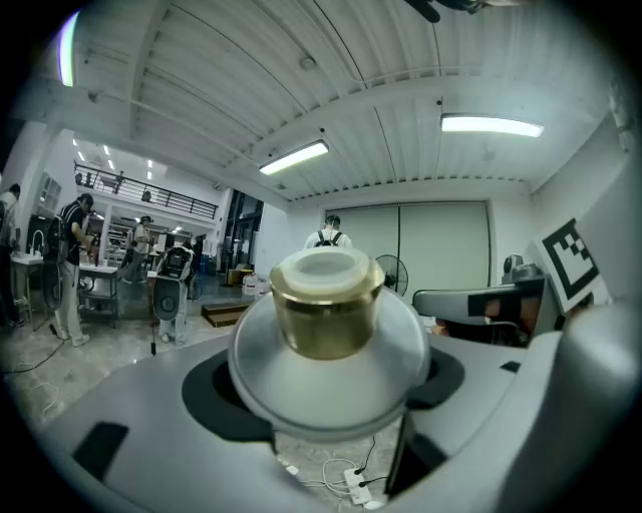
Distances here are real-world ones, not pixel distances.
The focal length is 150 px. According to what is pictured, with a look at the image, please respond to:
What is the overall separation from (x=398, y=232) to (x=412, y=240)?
1.036 feet

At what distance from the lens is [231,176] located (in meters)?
2.589

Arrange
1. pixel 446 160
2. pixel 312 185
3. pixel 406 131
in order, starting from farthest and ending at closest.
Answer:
1. pixel 312 185
2. pixel 446 160
3. pixel 406 131

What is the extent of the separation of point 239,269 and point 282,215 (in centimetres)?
231.4

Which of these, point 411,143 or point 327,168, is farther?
point 327,168

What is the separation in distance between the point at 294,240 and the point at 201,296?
2.528 m

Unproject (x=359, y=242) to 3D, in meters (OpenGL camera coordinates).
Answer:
(0.780, 0.274, -3.195)

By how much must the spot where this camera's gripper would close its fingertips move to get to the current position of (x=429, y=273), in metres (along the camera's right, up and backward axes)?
(1.949, -0.267, -2.333)

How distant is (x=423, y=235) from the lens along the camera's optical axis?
2561 millimetres

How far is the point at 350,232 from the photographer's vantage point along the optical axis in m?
3.322

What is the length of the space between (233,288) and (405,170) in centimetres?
498.2

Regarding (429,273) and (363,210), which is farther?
(363,210)

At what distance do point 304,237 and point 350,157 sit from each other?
2164 millimetres

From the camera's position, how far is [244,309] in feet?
9.144

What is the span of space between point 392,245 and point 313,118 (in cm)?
250.4

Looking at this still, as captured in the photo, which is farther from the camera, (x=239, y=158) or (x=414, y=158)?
(x=239, y=158)

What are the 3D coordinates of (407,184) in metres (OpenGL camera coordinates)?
(1.627, 1.370, -2.546)

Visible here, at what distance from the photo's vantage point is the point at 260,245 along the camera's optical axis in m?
4.600

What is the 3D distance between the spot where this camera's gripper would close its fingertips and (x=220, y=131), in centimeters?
274.8

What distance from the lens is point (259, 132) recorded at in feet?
5.459

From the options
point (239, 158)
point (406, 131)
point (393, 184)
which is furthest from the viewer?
point (393, 184)

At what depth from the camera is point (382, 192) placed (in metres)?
2.809

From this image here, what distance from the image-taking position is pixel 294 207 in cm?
401.9

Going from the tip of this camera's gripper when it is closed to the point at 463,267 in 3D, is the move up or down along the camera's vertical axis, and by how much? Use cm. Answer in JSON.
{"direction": "down", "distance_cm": 15.2}

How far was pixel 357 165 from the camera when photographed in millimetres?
2319

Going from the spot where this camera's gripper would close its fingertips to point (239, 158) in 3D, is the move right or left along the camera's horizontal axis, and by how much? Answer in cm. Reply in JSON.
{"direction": "left", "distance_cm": 146.9}

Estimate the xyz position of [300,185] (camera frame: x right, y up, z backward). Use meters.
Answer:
(-0.508, 1.556, -3.168)
